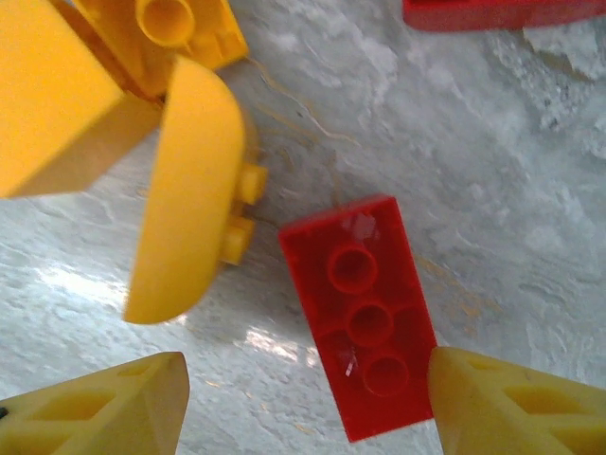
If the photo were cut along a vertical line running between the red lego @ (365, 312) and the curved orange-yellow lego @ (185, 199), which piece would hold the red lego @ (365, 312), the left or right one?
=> right
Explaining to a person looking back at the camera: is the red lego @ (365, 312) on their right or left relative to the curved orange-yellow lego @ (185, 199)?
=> left
